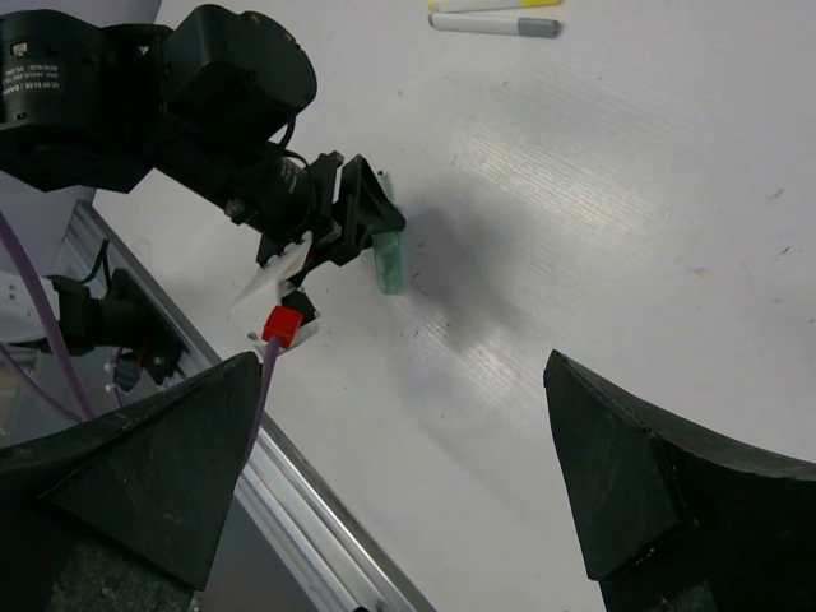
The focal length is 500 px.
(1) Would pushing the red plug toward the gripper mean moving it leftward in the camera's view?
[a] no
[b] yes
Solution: [a] no
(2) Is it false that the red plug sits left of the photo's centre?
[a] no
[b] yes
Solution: [a] no
